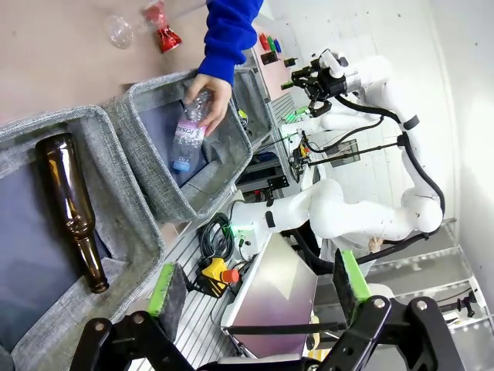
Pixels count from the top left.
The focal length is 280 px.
<question>To pick up the small plastic bottle, how wide is it across? Answer in a sentence.</question>
<answer>I'd put it at 56 mm.</answer>
